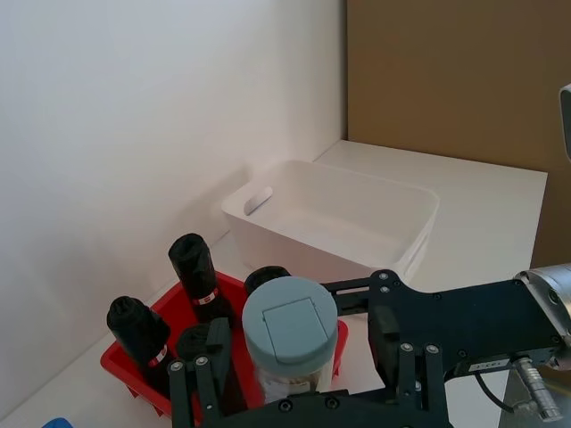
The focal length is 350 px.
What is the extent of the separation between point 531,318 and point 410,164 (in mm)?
699

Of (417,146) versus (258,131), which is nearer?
(258,131)

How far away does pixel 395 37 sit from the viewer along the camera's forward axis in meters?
0.803

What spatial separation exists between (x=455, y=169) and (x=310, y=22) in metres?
0.464

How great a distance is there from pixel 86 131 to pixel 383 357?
0.429m

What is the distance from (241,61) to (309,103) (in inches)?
10.01

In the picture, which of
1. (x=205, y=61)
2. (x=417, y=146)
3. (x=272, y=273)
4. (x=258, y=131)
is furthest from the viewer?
(x=417, y=146)

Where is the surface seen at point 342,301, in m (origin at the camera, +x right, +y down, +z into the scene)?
(0.035, 0.060, 0.227)

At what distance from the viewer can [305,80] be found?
31.29 inches

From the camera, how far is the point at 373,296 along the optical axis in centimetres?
21.9

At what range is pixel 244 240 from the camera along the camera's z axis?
0.562 metres

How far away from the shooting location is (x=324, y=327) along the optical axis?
174 mm

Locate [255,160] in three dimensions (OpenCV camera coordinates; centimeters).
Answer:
(-6.4, -9.8, 71.9)

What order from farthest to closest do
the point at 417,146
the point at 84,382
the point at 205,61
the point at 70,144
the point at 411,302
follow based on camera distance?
the point at 417,146
the point at 205,61
the point at 84,382
the point at 70,144
the point at 411,302

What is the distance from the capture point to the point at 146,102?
48.8 centimetres

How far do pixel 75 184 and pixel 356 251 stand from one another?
0.436 meters

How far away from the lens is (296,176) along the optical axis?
677 millimetres

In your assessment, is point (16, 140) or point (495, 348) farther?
point (16, 140)

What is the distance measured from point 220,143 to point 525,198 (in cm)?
60.9

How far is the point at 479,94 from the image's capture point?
763 mm

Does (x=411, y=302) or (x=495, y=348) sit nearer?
(x=495, y=348)

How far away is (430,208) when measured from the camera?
53.8 cm

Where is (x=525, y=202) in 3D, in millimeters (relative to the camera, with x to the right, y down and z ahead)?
(468, -12, 686)
